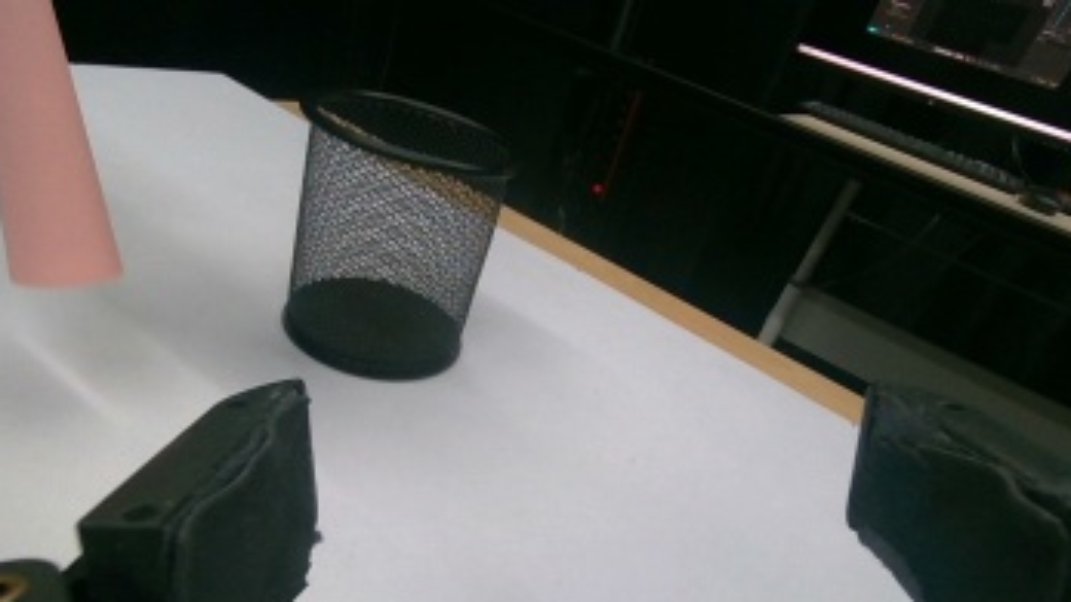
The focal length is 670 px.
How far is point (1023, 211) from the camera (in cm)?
100.2
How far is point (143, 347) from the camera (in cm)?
25.9
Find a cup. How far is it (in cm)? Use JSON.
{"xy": [408, 168], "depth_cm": 23.9}
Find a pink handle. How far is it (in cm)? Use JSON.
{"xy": [60, 236], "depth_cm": 19.3}
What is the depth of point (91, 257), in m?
0.198
